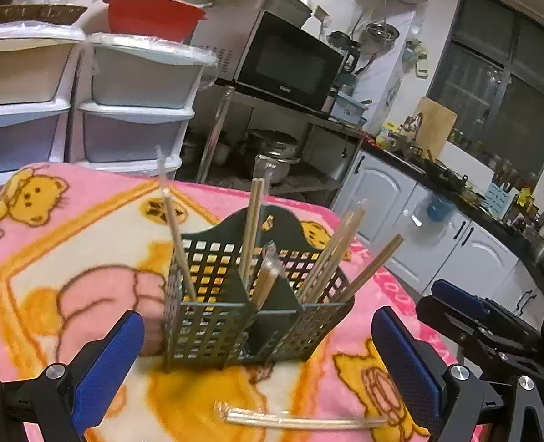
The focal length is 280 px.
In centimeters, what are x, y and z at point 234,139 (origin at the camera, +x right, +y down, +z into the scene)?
(-17.6, -39.7, 131.0)

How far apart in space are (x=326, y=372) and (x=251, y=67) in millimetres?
808

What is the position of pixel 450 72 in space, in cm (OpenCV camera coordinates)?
(154.4, -129.0, 179.6)

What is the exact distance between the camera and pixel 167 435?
179mm

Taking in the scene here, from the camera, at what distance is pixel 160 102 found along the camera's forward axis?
64.8 centimetres

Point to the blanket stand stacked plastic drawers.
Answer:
(13, 97)

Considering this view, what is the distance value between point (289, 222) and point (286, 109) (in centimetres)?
79.4

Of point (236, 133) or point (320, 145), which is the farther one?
point (320, 145)

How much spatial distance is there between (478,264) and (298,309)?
1639 mm

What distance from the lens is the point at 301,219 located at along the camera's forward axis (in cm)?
67.2

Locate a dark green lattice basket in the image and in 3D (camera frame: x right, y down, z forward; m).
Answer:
(254,307), at (-0.014, 0.070, 0.221)

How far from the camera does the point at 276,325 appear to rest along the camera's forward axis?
253mm

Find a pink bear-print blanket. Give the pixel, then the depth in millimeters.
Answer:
[39, 238], 298 millimeters

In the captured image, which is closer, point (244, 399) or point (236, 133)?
point (244, 399)

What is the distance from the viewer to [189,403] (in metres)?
0.217

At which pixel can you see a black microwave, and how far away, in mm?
(291, 61), 824 mm

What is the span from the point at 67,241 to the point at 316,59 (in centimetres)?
92.7

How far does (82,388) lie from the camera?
0.180 feet

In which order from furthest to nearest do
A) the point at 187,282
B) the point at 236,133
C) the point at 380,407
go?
the point at 236,133 > the point at 380,407 > the point at 187,282

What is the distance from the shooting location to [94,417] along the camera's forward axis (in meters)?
0.056

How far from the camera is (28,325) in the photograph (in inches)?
7.73
